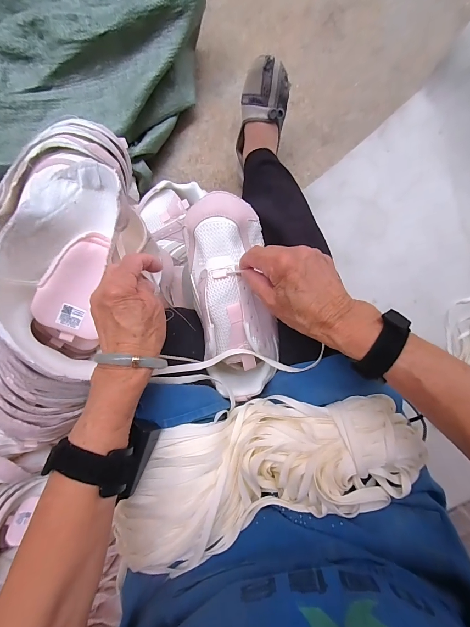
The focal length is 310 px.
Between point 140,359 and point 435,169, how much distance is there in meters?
0.740

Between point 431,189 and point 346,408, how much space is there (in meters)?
0.597

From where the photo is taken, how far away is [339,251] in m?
0.682

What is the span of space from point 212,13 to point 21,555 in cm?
98.2

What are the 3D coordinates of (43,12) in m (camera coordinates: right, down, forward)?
(-0.334, -0.524, 0.533)

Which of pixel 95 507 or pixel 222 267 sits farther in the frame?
pixel 222 267

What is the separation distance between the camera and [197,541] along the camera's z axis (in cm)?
30.6

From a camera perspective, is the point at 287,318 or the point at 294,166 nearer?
the point at 287,318

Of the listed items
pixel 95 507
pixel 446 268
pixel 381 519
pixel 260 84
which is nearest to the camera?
pixel 95 507

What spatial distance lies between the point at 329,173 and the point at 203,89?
13.50 inches

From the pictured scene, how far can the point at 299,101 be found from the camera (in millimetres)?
686

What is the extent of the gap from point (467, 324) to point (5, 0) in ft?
3.574

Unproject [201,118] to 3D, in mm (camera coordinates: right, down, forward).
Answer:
(-76, -441, 693)

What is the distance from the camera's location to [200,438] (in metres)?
0.336

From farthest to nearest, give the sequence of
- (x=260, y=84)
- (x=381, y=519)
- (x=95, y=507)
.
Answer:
(x=260, y=84), (x=381, y=519), (x=95, y=507)

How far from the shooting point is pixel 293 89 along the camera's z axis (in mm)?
689

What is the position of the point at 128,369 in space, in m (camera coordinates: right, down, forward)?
(-0.093, 0.048, 0.266)

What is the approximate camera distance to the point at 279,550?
1.012 ft

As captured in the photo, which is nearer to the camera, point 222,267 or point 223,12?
point 222,267

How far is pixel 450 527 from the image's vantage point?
12.30 inches

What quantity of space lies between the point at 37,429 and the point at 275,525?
31.5 cm

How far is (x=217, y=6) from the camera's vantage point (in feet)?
2.266

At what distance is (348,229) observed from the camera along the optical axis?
26.77 inches
